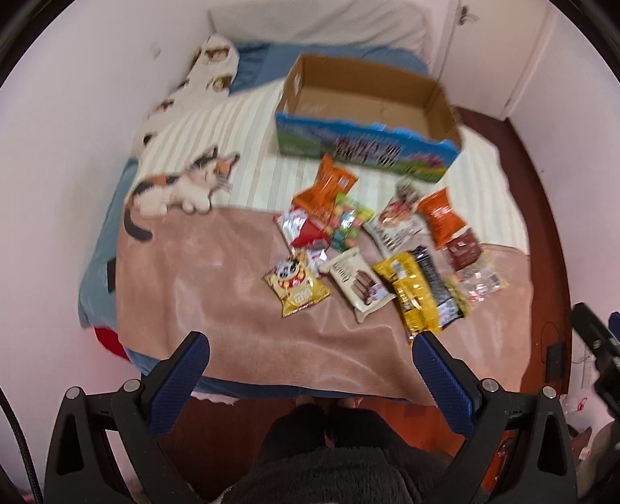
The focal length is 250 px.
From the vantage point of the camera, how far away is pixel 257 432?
852mm

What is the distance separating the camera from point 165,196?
1.377 ft

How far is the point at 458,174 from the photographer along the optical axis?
433 millimetres

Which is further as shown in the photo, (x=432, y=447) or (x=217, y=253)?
(x=432, y=447)

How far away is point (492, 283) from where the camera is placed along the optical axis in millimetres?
341

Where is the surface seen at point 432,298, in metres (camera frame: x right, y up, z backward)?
(0.192, -0.072, -0.349)

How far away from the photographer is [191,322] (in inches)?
14.33

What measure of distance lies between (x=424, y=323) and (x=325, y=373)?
17.0cm

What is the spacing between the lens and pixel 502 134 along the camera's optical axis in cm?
146.8

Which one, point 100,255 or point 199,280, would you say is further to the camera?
point 100,255

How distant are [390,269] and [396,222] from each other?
8.0 cm

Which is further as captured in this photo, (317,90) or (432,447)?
(432,447)

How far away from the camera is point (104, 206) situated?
71.0 cm

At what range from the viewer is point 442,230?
0.387 m

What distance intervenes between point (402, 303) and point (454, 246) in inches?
6.10

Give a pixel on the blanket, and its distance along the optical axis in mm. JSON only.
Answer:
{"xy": [213, 293], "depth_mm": 376}

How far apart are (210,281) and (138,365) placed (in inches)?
9.99

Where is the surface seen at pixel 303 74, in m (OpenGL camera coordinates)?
(-0.015, 0.400, -0.453)
